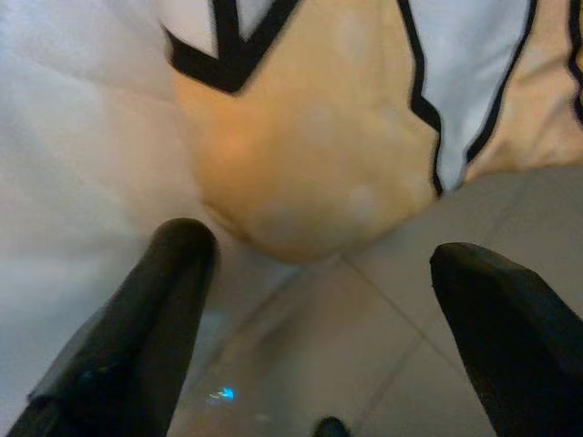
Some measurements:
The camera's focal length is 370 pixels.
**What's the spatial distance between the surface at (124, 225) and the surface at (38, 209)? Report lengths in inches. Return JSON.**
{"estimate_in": 0.7}

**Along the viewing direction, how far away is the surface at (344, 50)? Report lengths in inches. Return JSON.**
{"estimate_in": 3.2}

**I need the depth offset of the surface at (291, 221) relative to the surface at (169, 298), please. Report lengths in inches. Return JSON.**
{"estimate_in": 0.9}

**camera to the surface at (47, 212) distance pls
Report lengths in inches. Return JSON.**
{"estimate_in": 3.5}

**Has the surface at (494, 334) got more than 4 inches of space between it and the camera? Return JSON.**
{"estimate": false}

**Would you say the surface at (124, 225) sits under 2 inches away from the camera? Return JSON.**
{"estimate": false}

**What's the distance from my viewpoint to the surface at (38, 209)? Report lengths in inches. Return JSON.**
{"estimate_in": 3.4}

